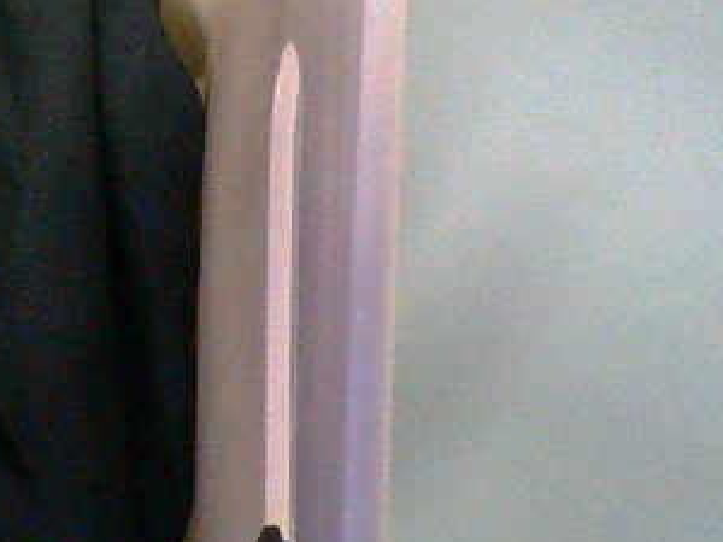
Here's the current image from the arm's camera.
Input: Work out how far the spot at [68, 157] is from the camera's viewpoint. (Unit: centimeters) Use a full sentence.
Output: In this image, the depth of the spot at [68, 157] is roughly 19.3cm.
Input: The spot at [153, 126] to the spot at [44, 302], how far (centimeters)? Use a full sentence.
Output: The spot at [153, 126] and the spot at [44, 302] sit about 4.4cm from each other.
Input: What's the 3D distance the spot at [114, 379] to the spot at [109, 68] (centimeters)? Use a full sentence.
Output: The distance separating the spot at [114, 379] and the spot at [109, 68] is roughly 6.6cm.
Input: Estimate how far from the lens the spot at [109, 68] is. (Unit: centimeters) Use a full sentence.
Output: The distance from the camera to the spot at [109, 68] is 20.1cm.
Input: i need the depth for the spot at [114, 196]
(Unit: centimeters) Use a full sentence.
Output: The scene depth at the spot at [114, 196] is 20.1cm.
